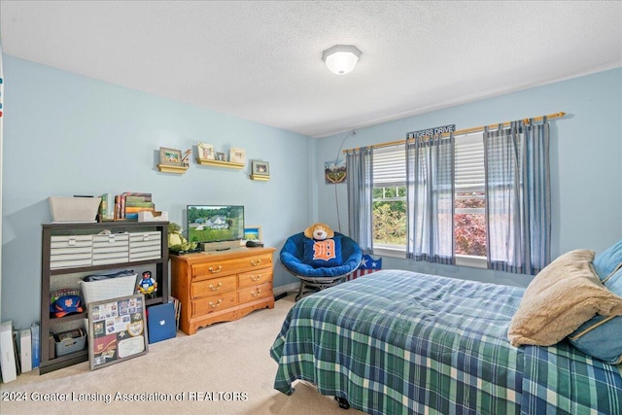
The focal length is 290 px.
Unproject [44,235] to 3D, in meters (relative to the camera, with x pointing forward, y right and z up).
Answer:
(2.22, -2.03, -0.21)

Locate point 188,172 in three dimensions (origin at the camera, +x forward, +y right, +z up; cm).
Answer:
(341, -144, 41)

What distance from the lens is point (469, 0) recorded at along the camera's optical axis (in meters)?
1.72

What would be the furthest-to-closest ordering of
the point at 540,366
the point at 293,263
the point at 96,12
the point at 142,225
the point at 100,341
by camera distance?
1. the point at 293,263
2. the point at 142,225
3. the point at 100,341
4. the point at 96,12
5. the point at 540,366

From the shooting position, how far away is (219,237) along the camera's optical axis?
3.53m

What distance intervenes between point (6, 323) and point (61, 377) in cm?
65

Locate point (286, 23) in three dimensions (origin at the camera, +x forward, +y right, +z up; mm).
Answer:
(1929, -164, 1214)

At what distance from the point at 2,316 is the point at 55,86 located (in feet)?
6.37

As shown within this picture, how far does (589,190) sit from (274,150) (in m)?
3.59

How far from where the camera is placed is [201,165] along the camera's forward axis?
3533 mm

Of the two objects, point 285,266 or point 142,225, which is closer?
point 142,225

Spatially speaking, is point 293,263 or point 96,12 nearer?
point 96,12

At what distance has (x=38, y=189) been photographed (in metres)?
2.46

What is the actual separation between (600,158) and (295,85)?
9.37 ft

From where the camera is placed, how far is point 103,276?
2627mm

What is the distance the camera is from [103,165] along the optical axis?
279cm

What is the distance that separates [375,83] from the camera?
9.39 feet

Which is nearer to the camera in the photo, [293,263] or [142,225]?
[142,225]

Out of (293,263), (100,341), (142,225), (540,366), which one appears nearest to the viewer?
(540,366)

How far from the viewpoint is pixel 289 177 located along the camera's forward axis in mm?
4582

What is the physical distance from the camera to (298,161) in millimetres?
4742

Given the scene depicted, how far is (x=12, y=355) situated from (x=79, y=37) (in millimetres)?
2329

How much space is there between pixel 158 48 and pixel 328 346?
2430 millimetres
